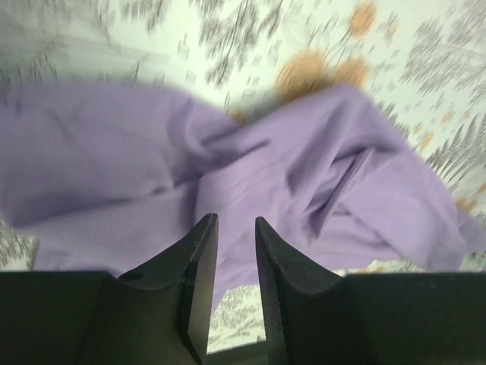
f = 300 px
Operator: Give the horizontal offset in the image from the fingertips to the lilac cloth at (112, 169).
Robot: Should be 6.7 centimetres left.
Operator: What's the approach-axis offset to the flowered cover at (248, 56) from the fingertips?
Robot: Around 9.0 centimetres to go.
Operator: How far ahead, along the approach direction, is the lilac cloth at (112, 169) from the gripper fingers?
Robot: Approx. 2.7 centimetres.
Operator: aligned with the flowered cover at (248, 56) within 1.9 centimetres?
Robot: No.
